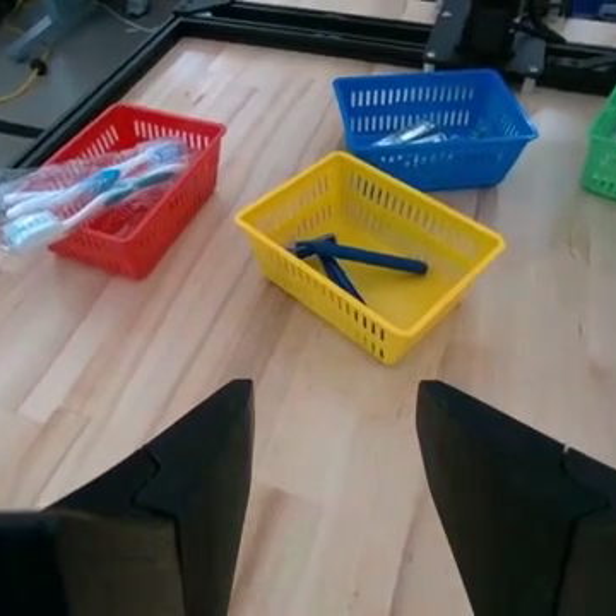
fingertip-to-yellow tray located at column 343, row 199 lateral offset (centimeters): 3.3 to the right
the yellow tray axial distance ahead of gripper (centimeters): 35.6
